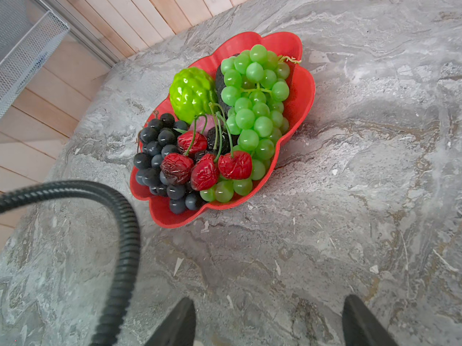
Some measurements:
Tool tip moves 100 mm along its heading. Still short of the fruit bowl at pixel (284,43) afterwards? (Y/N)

Y

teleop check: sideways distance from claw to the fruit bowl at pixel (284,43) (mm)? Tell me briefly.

About 25 mm to the right, I think.

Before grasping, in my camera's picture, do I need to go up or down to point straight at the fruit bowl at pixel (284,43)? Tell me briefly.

In the picture, up.

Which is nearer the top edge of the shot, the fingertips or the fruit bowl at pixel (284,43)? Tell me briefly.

The fruit bowl at pixel (284,43) is closer to the top edge than the fingertips.

